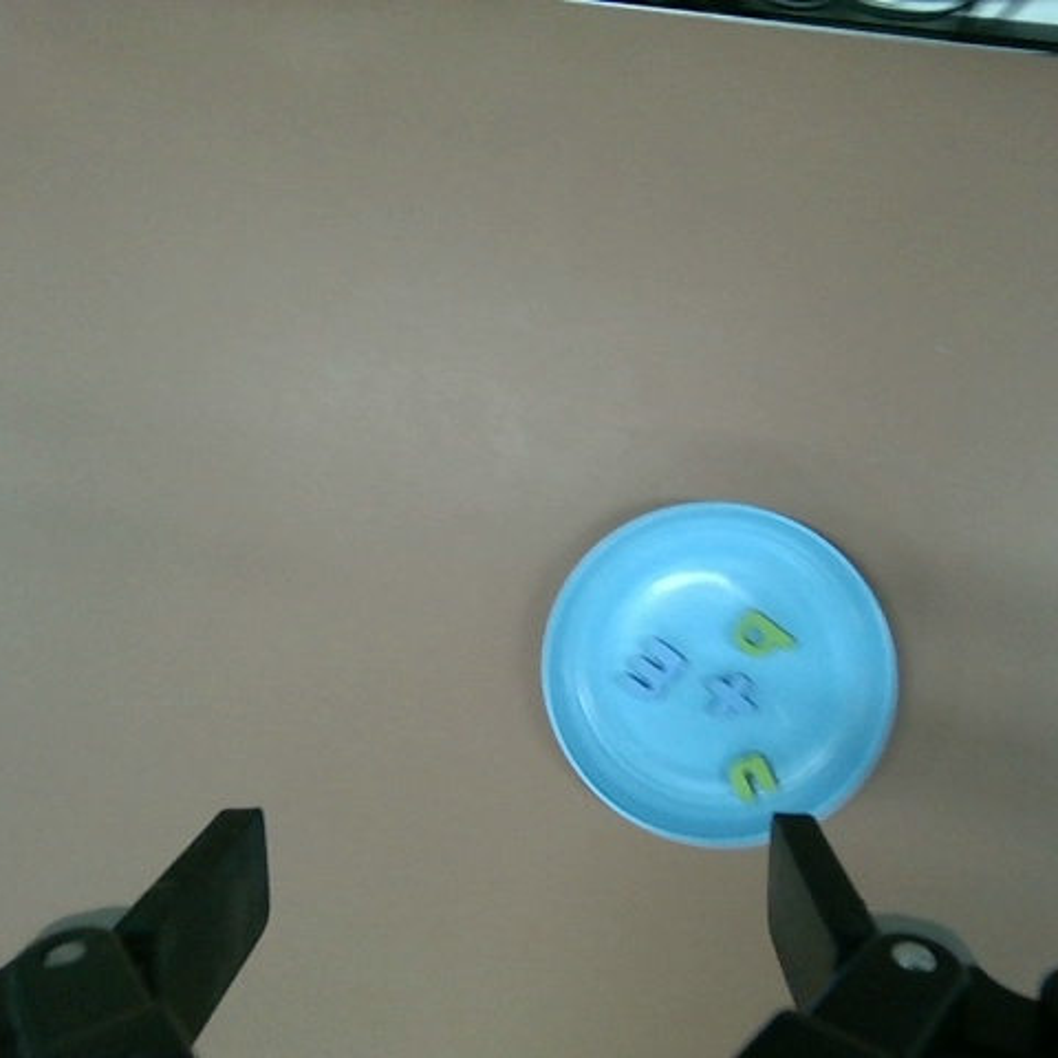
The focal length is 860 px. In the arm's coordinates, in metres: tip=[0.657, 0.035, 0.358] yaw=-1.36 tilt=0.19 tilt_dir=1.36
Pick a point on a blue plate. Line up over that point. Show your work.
Blue plate: pixel (629, 770)
Where the gripper would land: (659, 634)
Offset right in the picture ≈ -0.020 m
Offset up in the picture ≈ -0.082 m
Picture right, in the arm's axes = (cos(yaw), sin(yaw)) = (cos(-1.36), sin(-1.36)) = (0.209, -0.978)
Picture up, in the arm's axes = (-sin(yaw), cos(yaw)) = (0.978, 0.209)
Move = offset right * picture right + offset up * picture up = -0.020 * (0.209, -0.978) + (-0.082) * (0.978, 0.209) = (-0.084, 0.002) m
New position = tip + move = (0.657, 0.035) + (-0.084, 0.002) = (0.573, 0.037) m
Length of the move = sqrt((-0.084)^2 + 0.002^2) = 0.084 m
Lined up to begin with (within 0.02 m)? 0.084 >= 0.02, so no
